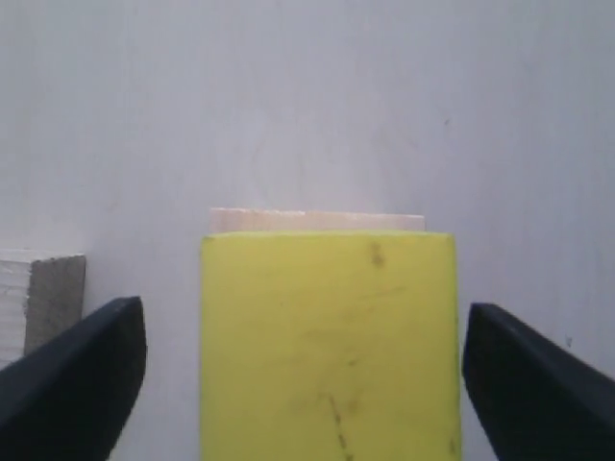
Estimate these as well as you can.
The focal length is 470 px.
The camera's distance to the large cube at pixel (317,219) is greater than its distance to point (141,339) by 54mm.
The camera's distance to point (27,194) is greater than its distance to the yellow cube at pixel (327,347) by 140mm.
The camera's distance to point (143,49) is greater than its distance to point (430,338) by 143mm.
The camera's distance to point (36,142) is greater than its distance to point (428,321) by 141mm.
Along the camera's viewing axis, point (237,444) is 106mm out.
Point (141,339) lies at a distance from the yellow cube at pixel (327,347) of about 48mm.
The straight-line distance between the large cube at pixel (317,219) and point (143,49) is 145mm.
